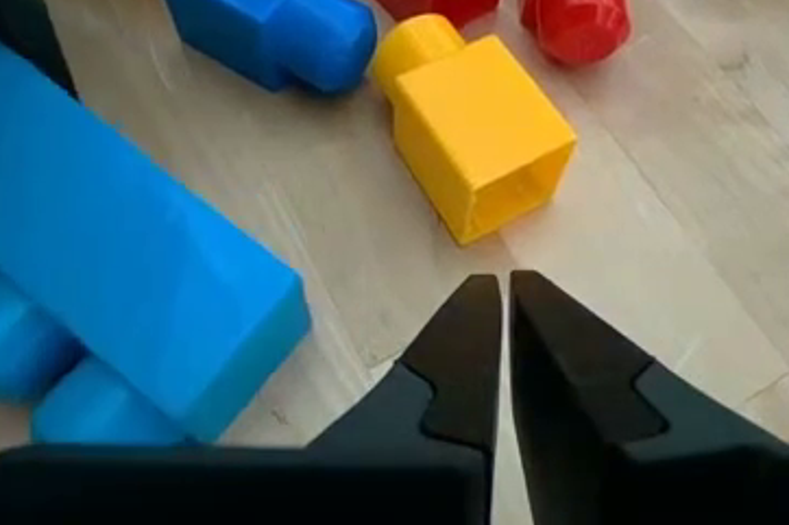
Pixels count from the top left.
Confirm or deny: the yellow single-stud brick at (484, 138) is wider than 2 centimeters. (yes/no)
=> Yes
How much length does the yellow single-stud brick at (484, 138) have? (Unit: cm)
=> around 6.0 centimeters
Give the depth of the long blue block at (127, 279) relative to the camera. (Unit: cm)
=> About 14.8 centimeters from the camera.
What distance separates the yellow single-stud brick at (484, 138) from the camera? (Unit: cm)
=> 16.9 centimeters.
